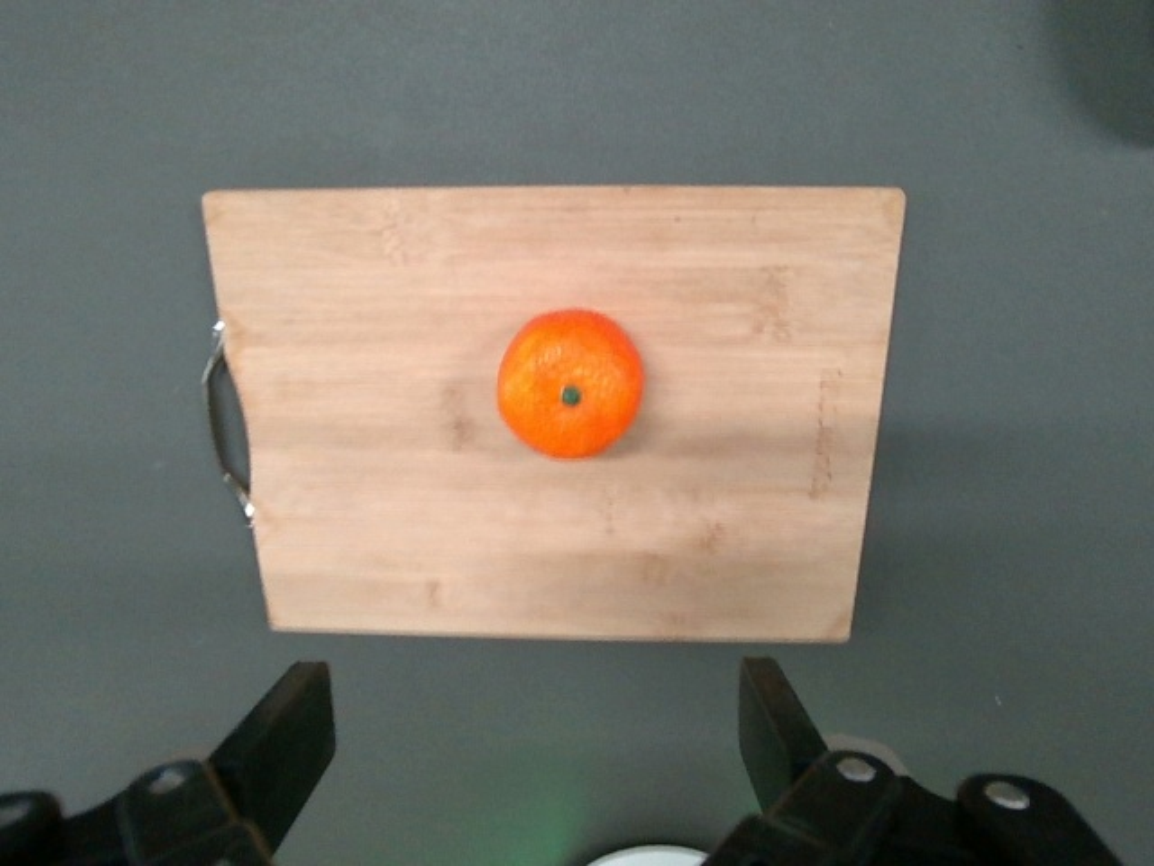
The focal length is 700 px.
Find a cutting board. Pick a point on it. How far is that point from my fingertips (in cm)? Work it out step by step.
Where the fingertips would meet: at (538, 704), depth ≈ 16.4 cm
Cutting board: at (374, 305), depth ≈ 34.2 cm
Forward = object depth - fingertip depth = 34.2 - 16.4 = 17.8 cm
Right of the fingertips ≈ -9.2 cm
Down from the fingertips ≈ -12.8 cm
Total distance = √(forward² + right² + down²) = √(17.8² + (-9.2)² + (-12.8)²) = 23.8 cm
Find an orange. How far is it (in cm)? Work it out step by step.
Pixel: (570, 377)
Opposite edges: (570, 309), (570, 457)
Size in the image = 457 - 309 = 148 px
True size ≈ 6.6 cm
Depth = focal length · true size / size in the image = 700 · 6.6 / 148 = 31.2 cm
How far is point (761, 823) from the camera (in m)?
0.087
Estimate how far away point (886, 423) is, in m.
0.363
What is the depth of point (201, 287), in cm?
35.5
